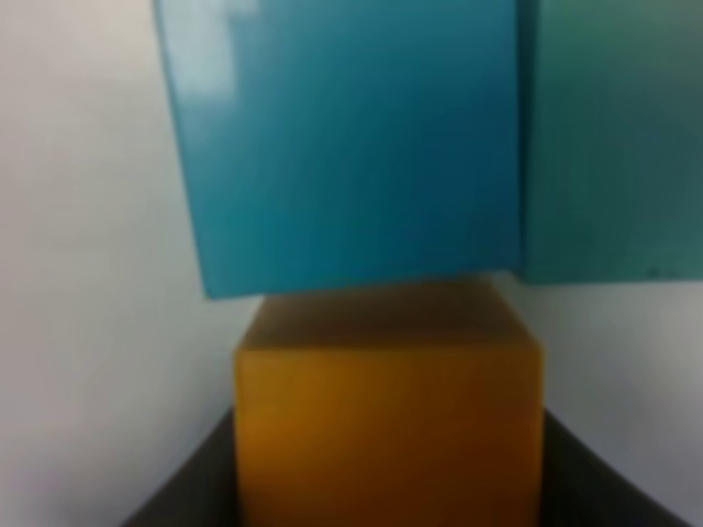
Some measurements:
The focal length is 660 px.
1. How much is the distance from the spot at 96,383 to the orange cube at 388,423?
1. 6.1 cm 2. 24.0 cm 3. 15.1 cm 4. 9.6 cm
1.
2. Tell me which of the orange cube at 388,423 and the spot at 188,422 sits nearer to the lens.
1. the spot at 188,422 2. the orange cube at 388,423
2.
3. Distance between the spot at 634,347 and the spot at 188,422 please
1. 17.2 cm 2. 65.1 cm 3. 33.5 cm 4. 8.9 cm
4.
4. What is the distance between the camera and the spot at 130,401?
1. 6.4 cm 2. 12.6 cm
2.
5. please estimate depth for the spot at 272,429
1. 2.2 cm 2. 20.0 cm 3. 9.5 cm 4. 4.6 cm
3.
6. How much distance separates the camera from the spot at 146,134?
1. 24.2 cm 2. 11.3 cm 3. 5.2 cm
2.
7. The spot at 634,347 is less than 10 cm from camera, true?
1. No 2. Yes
1.
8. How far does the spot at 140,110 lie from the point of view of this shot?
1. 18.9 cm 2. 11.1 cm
2.
